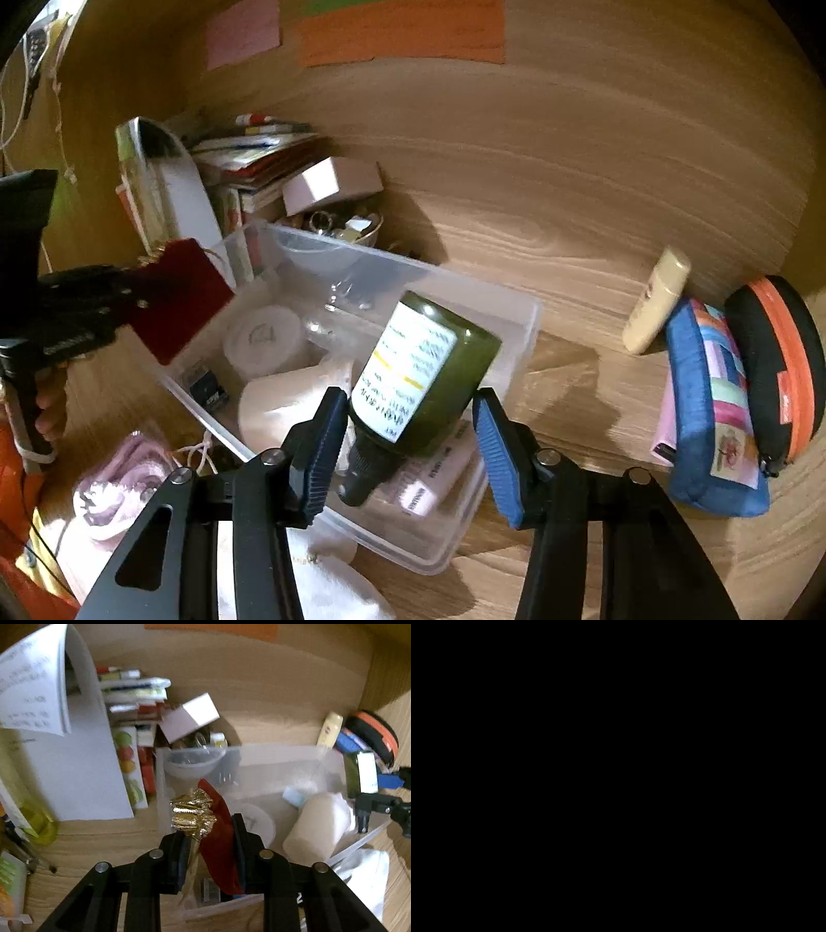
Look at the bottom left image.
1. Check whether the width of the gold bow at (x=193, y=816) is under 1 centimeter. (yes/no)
no
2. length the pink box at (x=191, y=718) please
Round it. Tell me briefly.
The overall length of the pink box at (x=191, y=718) works out to 7 centimeters.
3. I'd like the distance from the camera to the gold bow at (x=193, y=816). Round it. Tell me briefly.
Looking through the camera, the gold bow at (x=193, y=816) is about 10 centimeters away.
